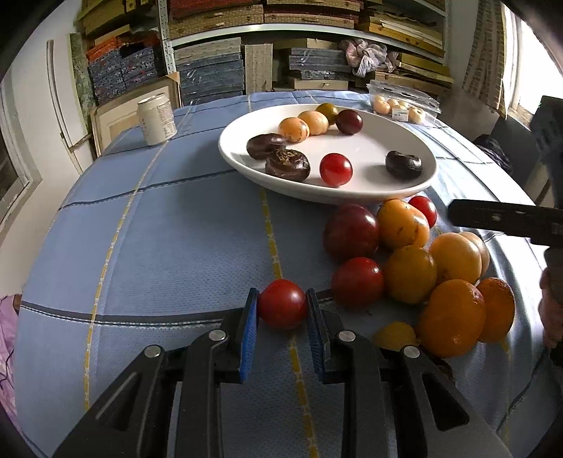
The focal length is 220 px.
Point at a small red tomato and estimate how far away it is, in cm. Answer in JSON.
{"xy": [282, 304], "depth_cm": 10.4}
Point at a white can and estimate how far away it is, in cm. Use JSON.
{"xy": [156, 119], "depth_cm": 27.6}
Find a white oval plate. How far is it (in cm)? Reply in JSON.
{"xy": [355, 196], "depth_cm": 14.2}
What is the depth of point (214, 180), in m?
0.221
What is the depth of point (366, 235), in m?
0.125
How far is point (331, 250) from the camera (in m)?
0.135
